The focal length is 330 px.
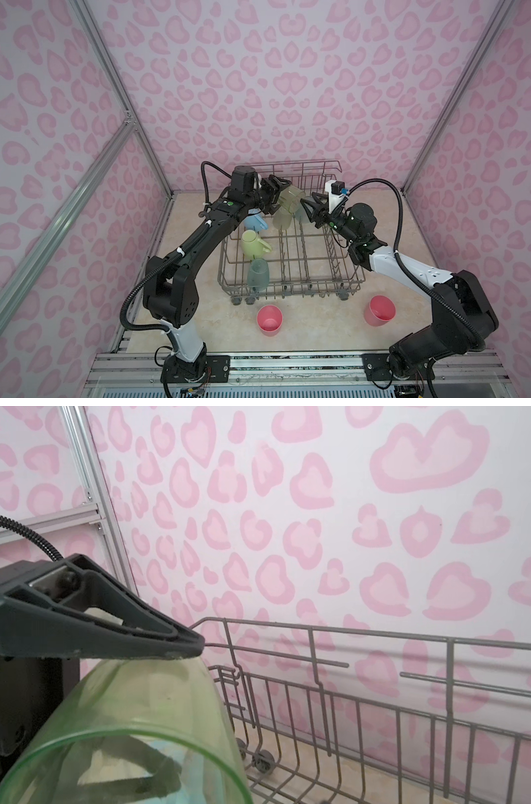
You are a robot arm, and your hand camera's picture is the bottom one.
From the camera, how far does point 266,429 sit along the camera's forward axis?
454 millimetres

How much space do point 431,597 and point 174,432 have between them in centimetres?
43.6

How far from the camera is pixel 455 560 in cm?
38.3

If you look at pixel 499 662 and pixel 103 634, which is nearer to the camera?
pixel 103 634

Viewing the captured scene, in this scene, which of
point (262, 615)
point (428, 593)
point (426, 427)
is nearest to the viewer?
point (426, 427)

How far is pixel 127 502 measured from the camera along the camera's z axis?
0.66 meters

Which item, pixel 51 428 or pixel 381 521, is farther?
pixel 51 428

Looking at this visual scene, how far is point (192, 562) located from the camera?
61.2cm

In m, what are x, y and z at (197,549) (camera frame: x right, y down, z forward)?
(-0.126, -0.092, 0.595)

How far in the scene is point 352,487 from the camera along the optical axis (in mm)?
419

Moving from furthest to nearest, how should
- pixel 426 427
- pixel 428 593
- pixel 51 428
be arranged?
pixel 51 428, pixel 428 593, pixel 426 427

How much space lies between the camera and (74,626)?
0.376ft

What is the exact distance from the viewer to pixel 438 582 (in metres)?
0.40

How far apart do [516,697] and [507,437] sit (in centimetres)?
24.2

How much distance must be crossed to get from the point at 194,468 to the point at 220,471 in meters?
0.06

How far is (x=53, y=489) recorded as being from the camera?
24.50 inches

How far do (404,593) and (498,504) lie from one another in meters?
0.12

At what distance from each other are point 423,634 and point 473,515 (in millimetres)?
120

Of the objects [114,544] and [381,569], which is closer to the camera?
[381,569]

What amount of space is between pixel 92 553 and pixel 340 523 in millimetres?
532

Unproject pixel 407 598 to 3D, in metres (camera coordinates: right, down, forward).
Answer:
(0.163, -0.005, 0.421)

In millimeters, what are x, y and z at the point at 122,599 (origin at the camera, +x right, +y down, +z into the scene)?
(-69, -2, 150)

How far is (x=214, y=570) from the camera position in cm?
58.6
